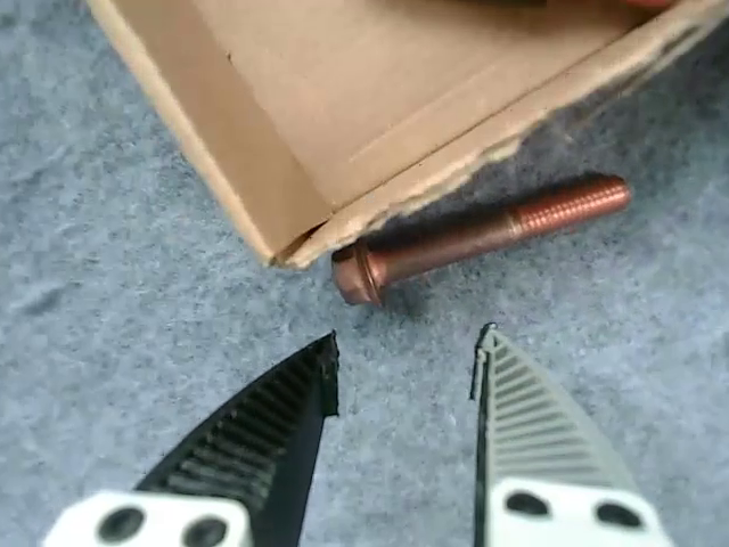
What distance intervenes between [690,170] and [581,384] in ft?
0.20

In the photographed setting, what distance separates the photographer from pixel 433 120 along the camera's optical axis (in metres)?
0.13

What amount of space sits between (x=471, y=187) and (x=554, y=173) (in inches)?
0.82

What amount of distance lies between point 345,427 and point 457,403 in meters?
0.03

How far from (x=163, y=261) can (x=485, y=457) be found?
4.09 inches

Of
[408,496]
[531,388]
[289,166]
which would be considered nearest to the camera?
[531,388]

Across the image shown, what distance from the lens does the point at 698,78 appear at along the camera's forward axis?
123 mm

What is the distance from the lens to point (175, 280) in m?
0.15

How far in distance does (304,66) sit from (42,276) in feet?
0.32

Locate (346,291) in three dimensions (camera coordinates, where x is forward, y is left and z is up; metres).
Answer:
(0.132, 0.004, -0.005)

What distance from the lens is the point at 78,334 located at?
0.15m

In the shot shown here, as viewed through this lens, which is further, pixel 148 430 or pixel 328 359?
pixel 148 430

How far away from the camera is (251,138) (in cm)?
11.2

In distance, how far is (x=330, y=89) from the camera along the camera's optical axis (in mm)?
131

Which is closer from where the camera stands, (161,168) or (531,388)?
(531,388)

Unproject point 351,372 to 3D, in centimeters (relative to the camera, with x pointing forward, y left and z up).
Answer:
(14.7, 0.4, -2.9)

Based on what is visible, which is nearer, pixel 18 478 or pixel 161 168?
pixel 161 168

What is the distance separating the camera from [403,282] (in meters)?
0.14

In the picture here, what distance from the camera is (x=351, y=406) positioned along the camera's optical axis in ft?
0.49

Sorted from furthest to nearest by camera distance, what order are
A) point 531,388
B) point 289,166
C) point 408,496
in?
point 408,496 > point 289,166 > point 531,388

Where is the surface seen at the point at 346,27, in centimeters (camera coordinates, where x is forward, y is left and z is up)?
(12.8, 0.4, 6.1)

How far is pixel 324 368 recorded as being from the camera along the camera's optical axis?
118mm

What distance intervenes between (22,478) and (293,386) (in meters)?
0.12
